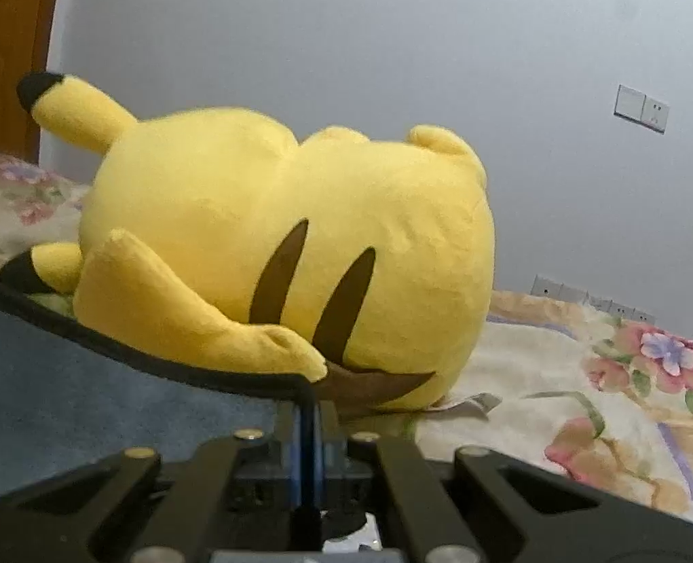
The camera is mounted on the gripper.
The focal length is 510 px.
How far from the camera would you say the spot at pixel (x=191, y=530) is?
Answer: around 6.0 cm
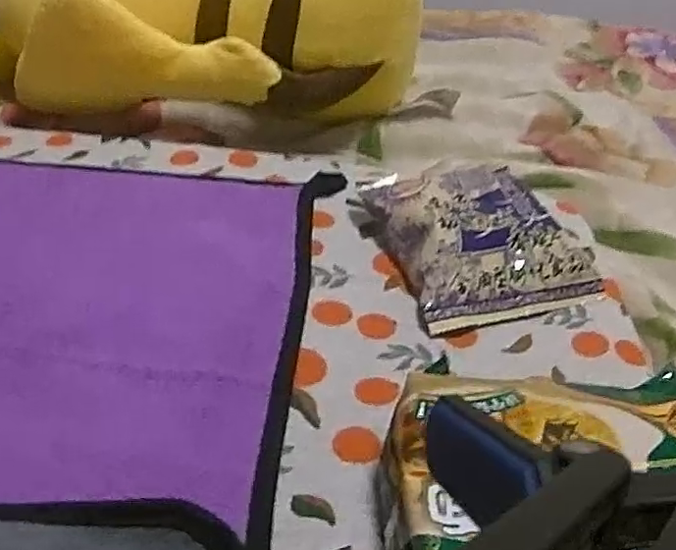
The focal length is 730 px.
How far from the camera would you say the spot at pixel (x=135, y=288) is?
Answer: around 36.6 cm
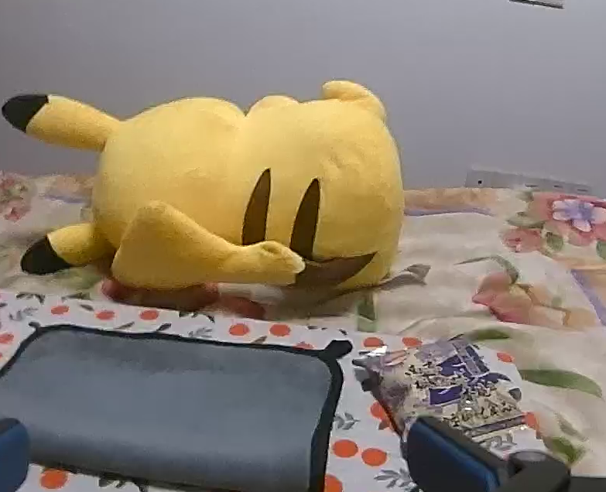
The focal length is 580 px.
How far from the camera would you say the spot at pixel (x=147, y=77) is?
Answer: around 169.6 cm
